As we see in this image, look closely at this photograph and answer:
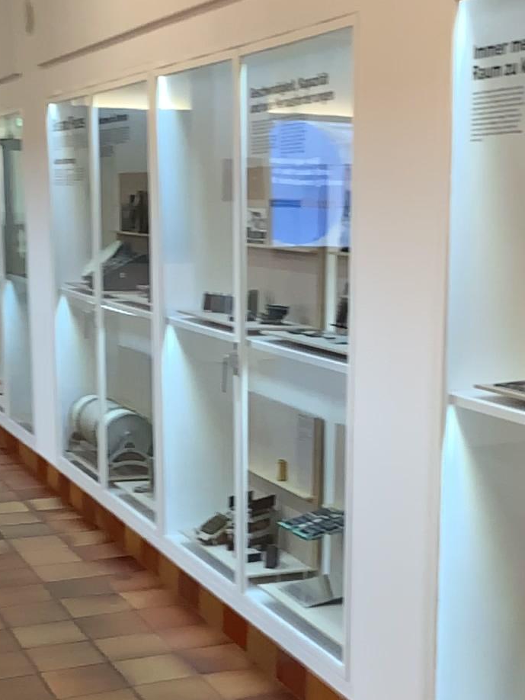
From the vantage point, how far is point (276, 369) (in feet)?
13.8

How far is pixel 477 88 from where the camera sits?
3.18m

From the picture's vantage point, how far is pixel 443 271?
316cm

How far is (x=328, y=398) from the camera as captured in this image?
13.2 ft

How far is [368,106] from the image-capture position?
3312 mm

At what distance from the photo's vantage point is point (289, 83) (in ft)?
15.2

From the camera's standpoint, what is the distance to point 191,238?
486 centimetres

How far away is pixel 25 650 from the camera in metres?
4.37

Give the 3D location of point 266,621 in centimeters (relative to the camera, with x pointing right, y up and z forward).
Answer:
(1, -96, 425)

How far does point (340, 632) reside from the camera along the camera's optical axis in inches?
151
